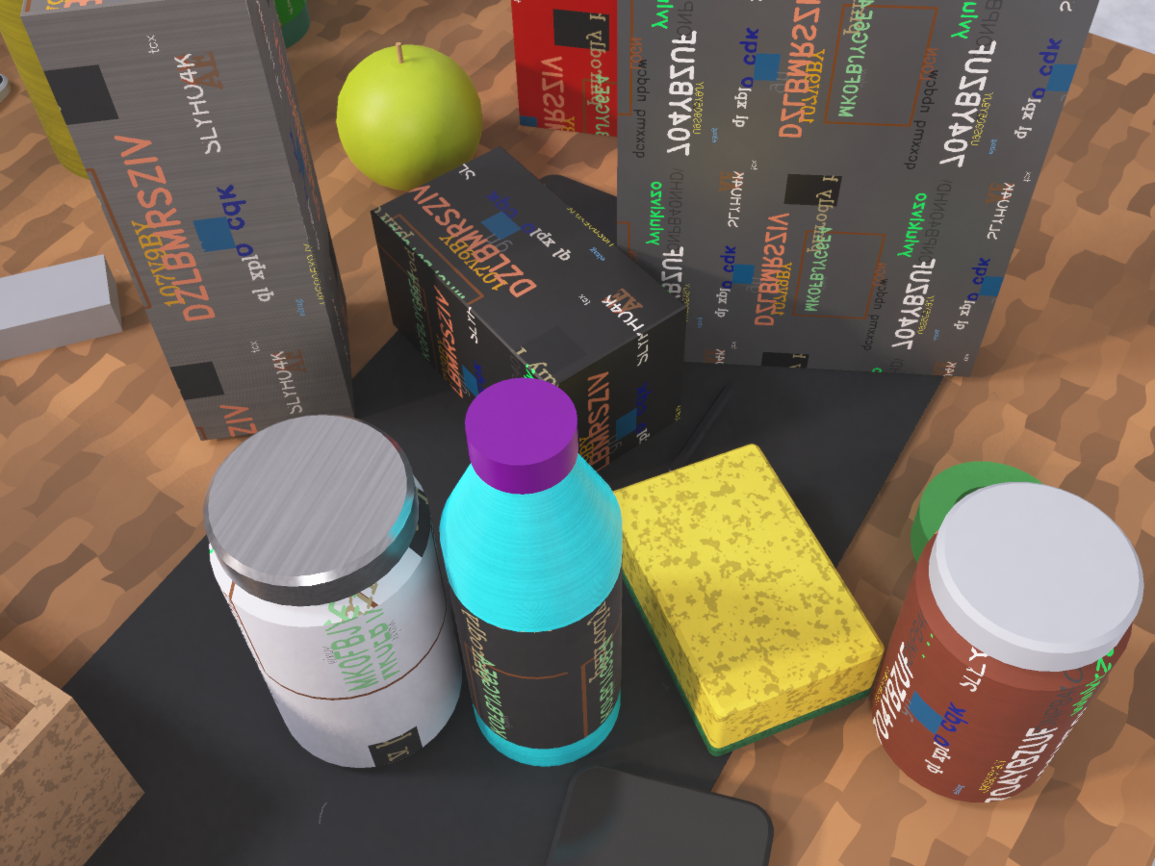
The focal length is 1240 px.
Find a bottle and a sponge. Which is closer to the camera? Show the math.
Bottle: pixel (535, 576), depth ≈ 35.0 cm
Sponge: pixel (742, 599), depth ≈ 44.3 cm
Compare the depths: 35.0 < 44.3
Closer: bottle
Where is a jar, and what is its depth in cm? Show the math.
Position in the image: (1004, 639)
Edge pixels: (911, 581), (1089, 700)
Size in pixels = sqrt((1089 - 911)^2 + (700 - 581)^2) = 214 px
True size ≈ 6.2 cm
Depth = focal length * true size / size in pixels = 1240 * 6.2 / 214 = 35.9 cm
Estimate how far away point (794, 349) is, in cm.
54.6
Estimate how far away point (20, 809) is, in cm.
38.2
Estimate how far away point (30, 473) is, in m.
0.533
